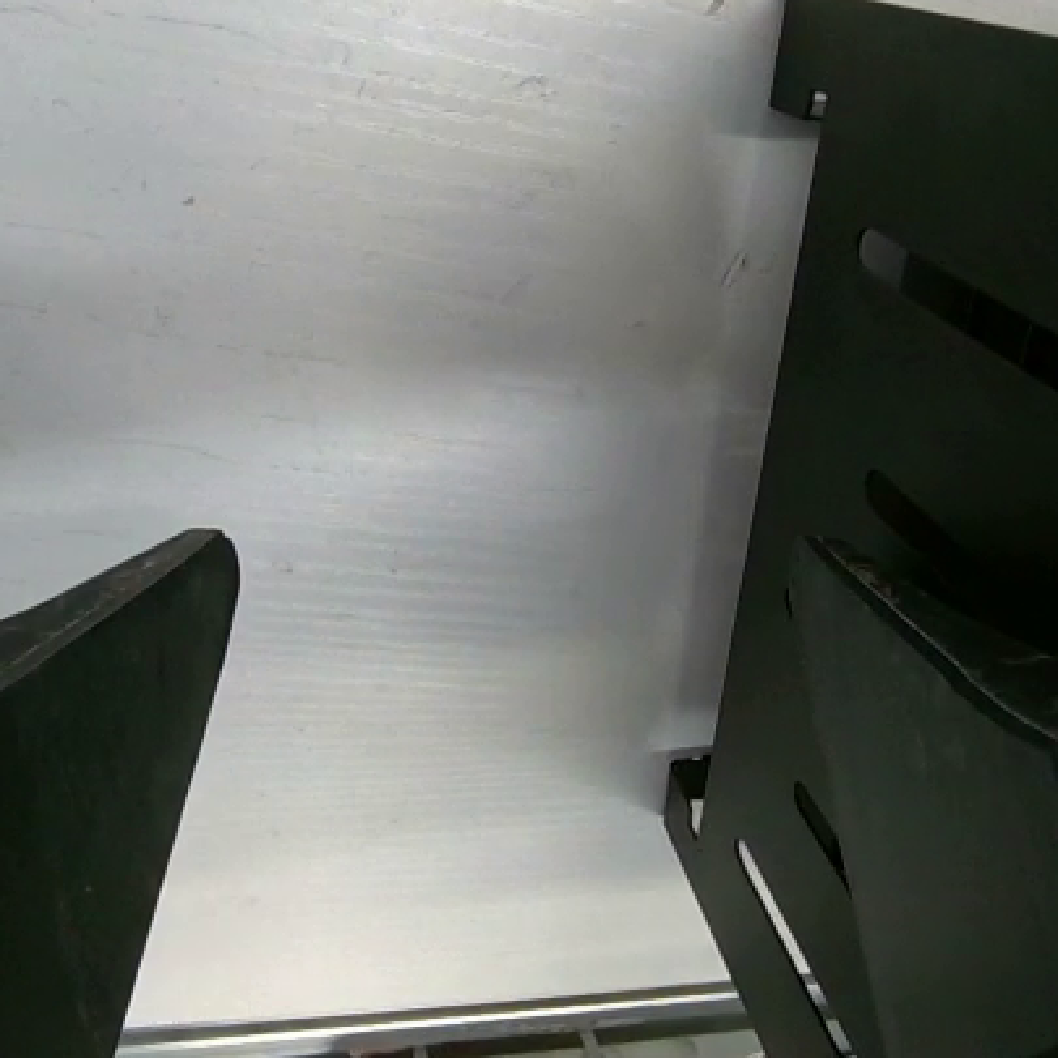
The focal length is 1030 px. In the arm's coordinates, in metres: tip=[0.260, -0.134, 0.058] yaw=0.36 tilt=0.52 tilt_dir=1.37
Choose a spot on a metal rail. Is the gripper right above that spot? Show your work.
Metal rail: at (434, 1017)
Going straight down, the gripper lands at: (449, 434)
Error right in the picture: about -0.011 m
Error up in the picture: about -0.176 m
Picture right, in the arm's axes = (cos(yaw), sin(yaw)) = (cos(0.36), sin(0.36)) = (0.936, 0.352)
Picture up, in the arm's axes = (-sin(yaw), cos(yaw)) = (-0.352, 0.936)
Move = error right * picture right + error up * picture up = -0.011 * (0.936, 0.352) + (-0.176) * (-0.352, 0.936) = (0.052, -0.169) m
New position = tip + move = (0.260, -0.134) + (0.052, -0.169) = (0.312, -0.303) m
Length of the move = sqrt(0.052^2 + (-0.169)^2) = 0.177 m
Lined up (within 0.02 m)? 0.177 >= 0.02, so no
